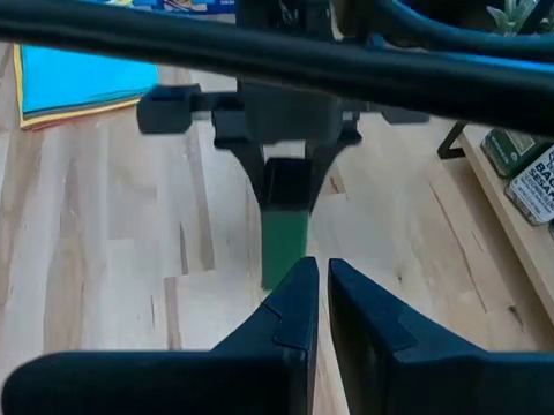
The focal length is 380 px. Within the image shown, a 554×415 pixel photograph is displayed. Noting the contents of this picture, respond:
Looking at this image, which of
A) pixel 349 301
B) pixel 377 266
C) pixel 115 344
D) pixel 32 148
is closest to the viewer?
pixel 349 301

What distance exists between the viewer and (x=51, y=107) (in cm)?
37.0

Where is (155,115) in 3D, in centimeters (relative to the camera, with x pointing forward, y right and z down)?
(22.2, -7.2, -5.4)

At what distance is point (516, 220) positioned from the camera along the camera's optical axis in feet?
1.001

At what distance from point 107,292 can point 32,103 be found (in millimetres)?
210

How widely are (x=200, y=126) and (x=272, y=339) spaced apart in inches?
13.83

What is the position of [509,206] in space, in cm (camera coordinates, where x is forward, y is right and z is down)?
(31.1, 19.9, 0.0)

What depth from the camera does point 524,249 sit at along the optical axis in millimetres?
295

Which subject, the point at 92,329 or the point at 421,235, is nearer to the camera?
the point at 92,329

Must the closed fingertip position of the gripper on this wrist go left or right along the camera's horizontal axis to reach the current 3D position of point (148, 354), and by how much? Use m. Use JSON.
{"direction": "left", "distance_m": 0.026}

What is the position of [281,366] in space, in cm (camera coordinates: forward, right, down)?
(3.4, 0.0, 1.5)

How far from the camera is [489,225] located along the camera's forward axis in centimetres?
35.4

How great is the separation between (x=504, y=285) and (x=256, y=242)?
22.6cm

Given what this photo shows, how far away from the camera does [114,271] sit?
1.023 feet

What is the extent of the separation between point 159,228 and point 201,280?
0.201ft

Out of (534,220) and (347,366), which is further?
(534,220)

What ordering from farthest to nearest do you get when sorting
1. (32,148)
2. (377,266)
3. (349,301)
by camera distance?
1. (32,148)
2. (377,266)
3. (349,301)

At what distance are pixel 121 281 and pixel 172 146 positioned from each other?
0.457ft

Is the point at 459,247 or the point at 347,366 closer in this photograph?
the point at 347,366

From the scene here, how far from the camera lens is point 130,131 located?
379mm

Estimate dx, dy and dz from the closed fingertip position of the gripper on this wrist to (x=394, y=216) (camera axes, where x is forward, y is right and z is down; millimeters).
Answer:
(243, 98, -11)

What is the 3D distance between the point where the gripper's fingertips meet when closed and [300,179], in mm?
160

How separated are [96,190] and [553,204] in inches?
15.09

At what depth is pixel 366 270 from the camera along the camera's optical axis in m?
0.325

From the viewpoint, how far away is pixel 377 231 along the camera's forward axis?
13.51 inches

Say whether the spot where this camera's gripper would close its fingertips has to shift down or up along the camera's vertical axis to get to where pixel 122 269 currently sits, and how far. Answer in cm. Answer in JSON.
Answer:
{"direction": "down", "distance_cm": 3.3}

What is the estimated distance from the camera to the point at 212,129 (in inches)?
15.20
